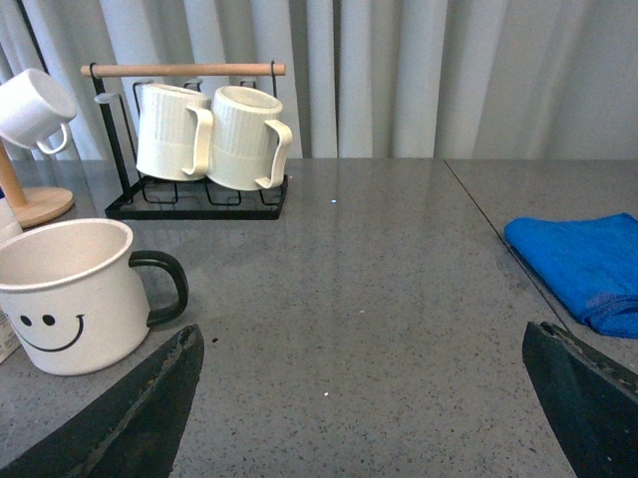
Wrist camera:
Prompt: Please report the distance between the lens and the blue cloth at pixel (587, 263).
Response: 377 mm.

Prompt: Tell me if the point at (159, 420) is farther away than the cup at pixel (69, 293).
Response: No.

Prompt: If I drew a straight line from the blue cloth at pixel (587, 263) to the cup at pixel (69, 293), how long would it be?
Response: 435 mm.

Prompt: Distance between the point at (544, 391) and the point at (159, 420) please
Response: 85 mm.

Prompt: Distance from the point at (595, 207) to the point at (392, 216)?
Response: 282 mm.

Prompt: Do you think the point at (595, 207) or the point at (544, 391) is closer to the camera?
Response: The point at (544, 391).

